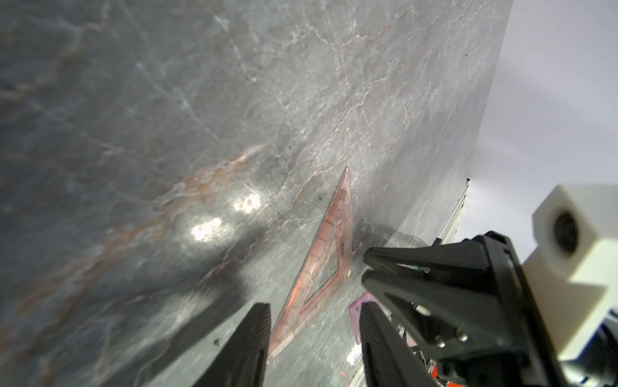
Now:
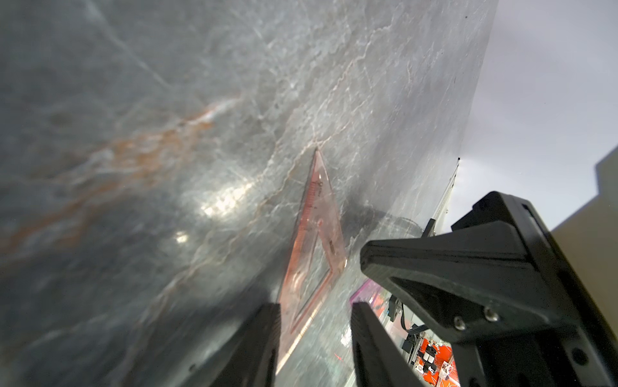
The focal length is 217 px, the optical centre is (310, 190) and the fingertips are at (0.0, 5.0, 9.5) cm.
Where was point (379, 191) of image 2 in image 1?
[378, 210]
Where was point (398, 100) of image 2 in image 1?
[395, 133]
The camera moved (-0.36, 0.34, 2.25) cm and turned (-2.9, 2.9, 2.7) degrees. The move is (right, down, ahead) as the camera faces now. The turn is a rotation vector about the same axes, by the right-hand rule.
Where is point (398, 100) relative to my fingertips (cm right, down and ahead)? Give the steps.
Match in image 1: (395, 133)
Lens distortion: small, but non-square pixels can throw off triangulation
Depth ~ 14.1 cm
Right of the camera ~ 5.7 cm
Down from the camera ~ -5.5 cm
Offset = (right, down, depth) - fingertips = (5.7, -5.5, 14.1) - (0.0, 5.0, 9.5) = (5.7, -10.5, 4.6) cm
Between the fingers? no
